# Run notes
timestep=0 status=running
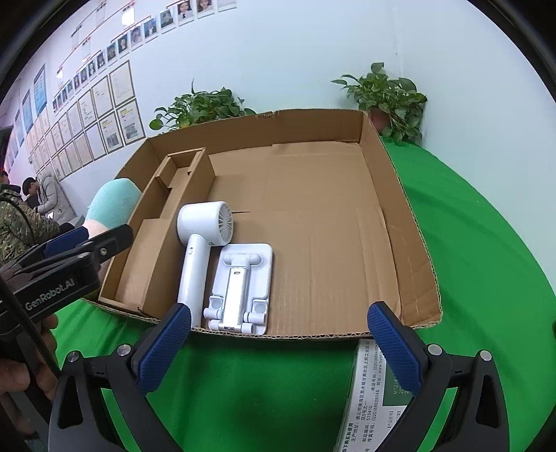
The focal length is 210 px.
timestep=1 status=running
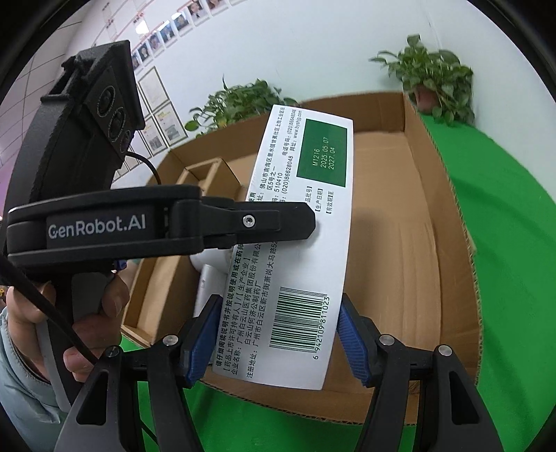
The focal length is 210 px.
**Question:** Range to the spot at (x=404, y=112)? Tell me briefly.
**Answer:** The camera is 22.8 centimeters from the spot at (x=404, y=112).

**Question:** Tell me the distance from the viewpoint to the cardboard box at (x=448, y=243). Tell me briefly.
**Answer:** 14.3 centimeters, roughly.

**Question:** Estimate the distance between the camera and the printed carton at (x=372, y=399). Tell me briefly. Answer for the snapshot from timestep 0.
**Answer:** I'd estimate 11.6 centimeters.

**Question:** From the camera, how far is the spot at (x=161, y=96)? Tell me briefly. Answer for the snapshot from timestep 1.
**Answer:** The camera is 112.2 centimeters from the spot at (x=161, y=96).

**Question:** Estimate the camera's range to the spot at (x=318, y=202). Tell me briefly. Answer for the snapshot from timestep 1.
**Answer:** Roughly 11.1 centimeters.

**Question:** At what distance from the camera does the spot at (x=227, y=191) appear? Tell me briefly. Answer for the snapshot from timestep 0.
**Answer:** It's 33.3 centimeters away.

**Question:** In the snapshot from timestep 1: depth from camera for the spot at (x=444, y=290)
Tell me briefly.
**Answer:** Close to 14.6 centimeters.

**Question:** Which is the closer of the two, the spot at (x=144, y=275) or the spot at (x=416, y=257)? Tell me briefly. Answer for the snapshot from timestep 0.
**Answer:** Closer: the spot at (x=416, y=257)

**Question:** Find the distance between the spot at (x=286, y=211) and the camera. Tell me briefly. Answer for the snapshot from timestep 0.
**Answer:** Somewhere near 29.0 centimeters.

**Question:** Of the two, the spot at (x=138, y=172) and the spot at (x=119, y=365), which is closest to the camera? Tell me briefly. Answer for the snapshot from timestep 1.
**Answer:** the spot at (x=119, y=365)

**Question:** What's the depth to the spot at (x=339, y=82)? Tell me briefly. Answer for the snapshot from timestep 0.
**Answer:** I'd estimate 84.3 centimeters.

